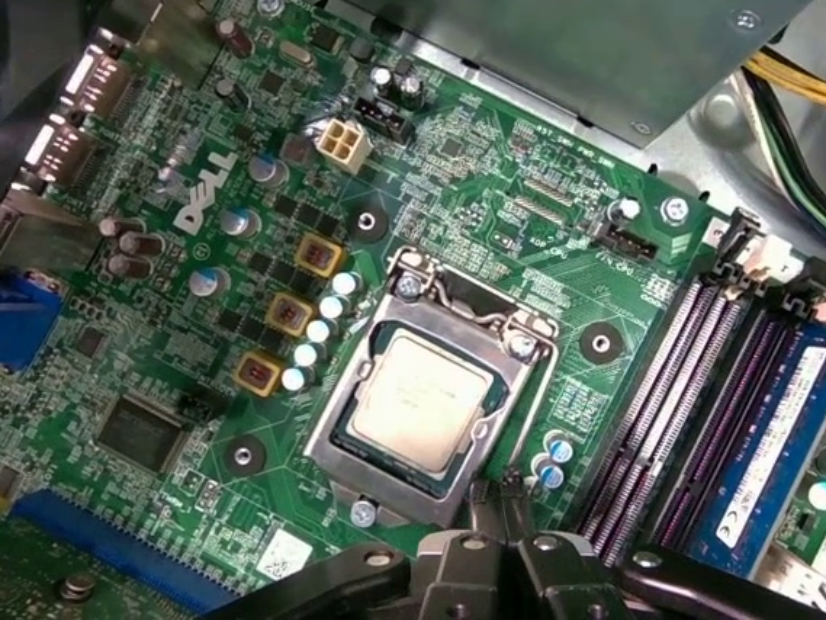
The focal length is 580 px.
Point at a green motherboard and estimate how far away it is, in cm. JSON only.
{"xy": [495, 192], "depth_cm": 16.6}
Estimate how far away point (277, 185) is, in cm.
16.6
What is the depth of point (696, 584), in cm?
9.5
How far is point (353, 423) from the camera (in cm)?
15.8
